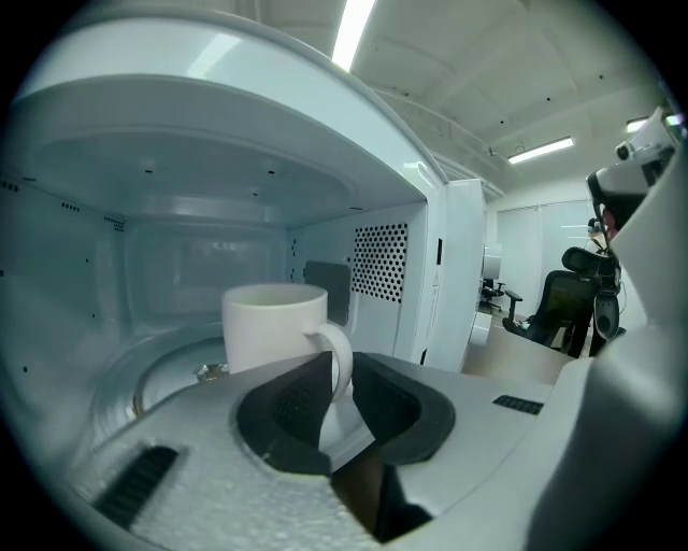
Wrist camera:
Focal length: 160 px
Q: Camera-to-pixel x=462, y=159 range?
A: 2.50 m
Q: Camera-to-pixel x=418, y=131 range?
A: 2.29 m
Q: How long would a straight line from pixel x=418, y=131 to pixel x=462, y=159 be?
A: 1.13 m
